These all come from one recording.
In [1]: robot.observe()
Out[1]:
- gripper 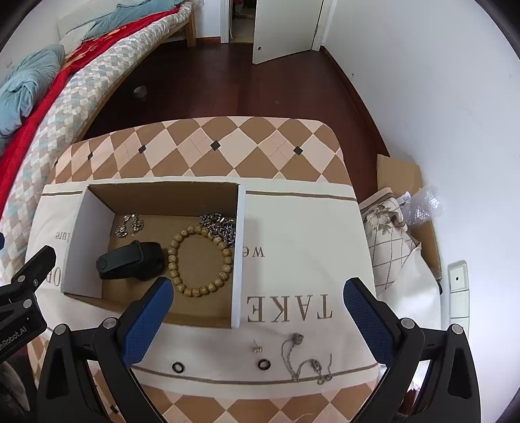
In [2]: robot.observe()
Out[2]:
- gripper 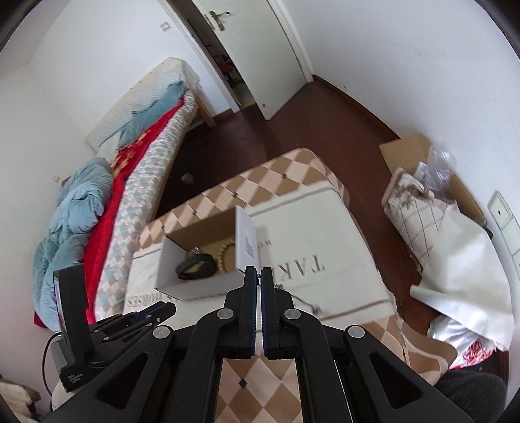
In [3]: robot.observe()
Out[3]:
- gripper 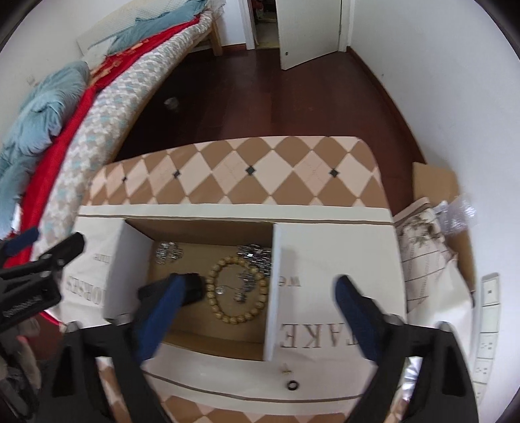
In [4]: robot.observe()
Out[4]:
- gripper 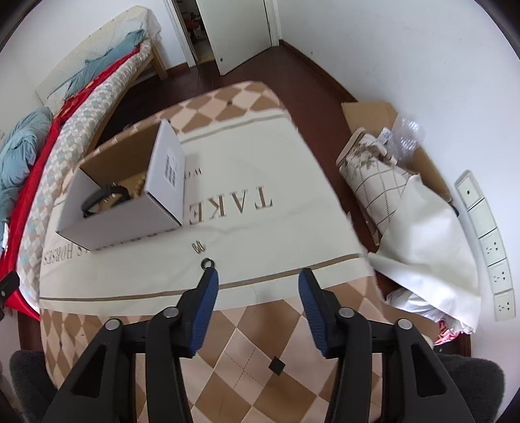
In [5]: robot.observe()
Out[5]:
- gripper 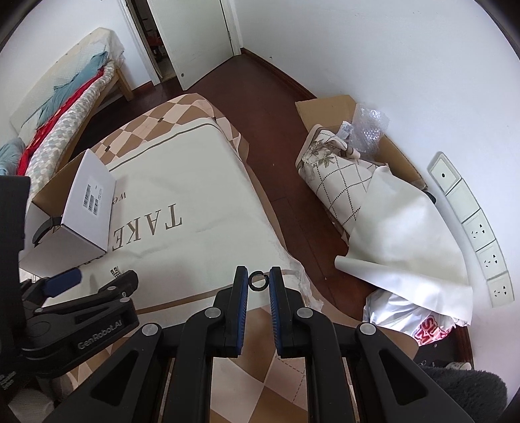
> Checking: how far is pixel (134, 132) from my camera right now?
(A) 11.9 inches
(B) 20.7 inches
A
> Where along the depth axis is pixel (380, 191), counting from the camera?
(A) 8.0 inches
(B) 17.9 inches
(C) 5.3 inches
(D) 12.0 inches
B
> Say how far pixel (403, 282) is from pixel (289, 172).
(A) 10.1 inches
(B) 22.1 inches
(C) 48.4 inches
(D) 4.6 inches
B
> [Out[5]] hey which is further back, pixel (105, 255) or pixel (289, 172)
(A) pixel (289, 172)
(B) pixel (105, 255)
A
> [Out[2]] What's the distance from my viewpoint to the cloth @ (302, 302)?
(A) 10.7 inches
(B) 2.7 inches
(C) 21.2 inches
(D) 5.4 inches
A
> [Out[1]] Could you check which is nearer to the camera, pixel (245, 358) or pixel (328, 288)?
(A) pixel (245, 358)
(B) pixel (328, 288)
A
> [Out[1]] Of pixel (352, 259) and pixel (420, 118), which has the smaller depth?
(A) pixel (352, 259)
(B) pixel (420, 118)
A
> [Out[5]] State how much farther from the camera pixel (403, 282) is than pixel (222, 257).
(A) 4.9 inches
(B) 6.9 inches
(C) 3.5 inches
B
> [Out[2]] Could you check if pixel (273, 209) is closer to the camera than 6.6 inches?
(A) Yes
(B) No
B
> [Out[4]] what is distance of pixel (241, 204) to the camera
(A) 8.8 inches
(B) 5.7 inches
A
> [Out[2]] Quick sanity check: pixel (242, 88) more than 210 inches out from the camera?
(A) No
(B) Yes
A
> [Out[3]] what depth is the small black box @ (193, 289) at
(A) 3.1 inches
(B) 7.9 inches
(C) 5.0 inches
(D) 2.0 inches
B
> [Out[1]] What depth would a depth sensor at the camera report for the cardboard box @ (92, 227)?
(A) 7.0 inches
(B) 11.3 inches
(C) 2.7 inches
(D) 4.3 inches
A
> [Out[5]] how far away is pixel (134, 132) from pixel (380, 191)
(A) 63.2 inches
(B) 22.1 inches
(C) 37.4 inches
B
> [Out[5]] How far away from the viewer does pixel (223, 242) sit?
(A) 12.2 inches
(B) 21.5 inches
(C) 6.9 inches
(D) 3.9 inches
C
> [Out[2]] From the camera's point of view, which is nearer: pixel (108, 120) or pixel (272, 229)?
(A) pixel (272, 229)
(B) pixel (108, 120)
A
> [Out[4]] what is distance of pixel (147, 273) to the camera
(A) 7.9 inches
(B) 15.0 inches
A
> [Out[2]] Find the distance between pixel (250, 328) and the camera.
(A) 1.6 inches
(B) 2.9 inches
B
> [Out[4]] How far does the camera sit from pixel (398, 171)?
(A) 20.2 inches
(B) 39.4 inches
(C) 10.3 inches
A
